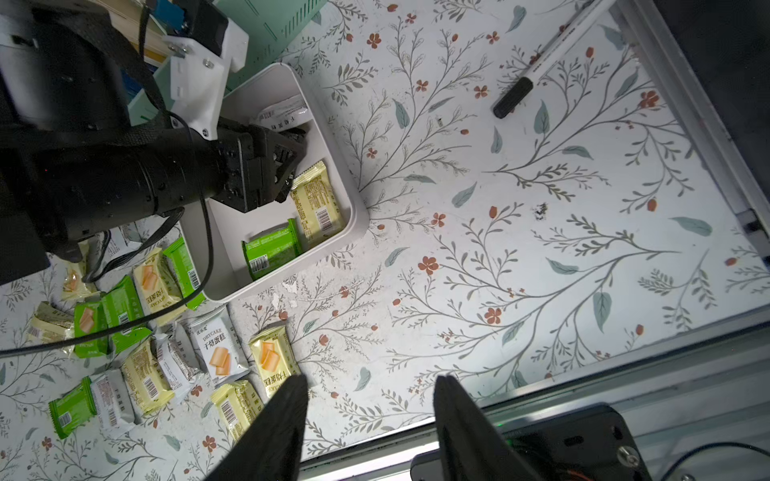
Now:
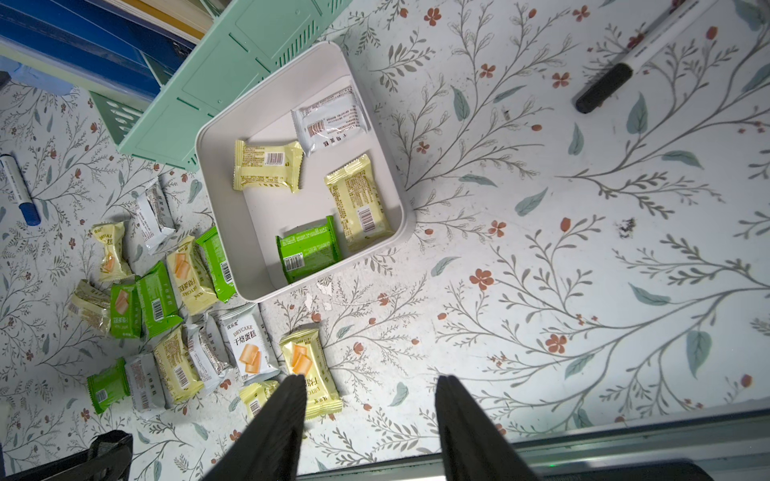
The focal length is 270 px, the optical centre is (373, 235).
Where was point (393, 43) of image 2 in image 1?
[341, 63]
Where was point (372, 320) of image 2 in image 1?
[335, 312]
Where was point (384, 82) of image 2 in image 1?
[336, 97]
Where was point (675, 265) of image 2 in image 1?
[579, 240]
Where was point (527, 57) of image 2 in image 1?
[453, 73]
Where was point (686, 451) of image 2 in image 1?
[602, 396]
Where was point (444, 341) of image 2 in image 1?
[400, 324]
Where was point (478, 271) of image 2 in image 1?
[424, 258]
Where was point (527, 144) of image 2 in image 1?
[458, 146]
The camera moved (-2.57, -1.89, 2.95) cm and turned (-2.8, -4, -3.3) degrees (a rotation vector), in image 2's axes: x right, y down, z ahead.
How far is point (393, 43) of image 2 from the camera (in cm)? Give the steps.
Same point in image 1: (341, 63)
Lens distortion: small, but non-square pixels can throw off triangulation
Depth ≈ 28.9 cm
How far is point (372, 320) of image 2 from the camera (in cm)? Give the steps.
Same point in image 1: (335, 312)
Lens distortion: small
Without the rotation = (335, 312) rotated by (2.8, 4, 3.3) degrees = (351, 296)
Disparity in y = 296 - 320 = -24 px
Pixels from centre = 296 - 235 = 61 px
Depth = (focal length * move down - pixels from centre * move ahead) / disparity = (270 * (-1.89) - 61 * 2.95) / (-24) = (-510.3 - 179.95) / (-24) = -690.25 / (-24) = 28.8 cm
